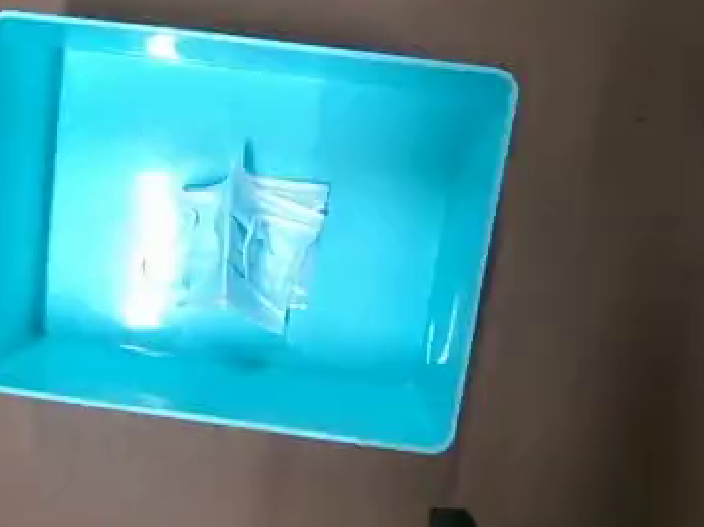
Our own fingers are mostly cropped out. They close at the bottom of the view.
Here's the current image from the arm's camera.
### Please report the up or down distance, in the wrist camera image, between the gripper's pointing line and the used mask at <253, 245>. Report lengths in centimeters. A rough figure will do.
Up: 2 cm

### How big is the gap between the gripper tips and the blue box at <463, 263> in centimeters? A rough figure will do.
~38 cm

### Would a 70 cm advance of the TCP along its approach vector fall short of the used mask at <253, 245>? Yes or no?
No

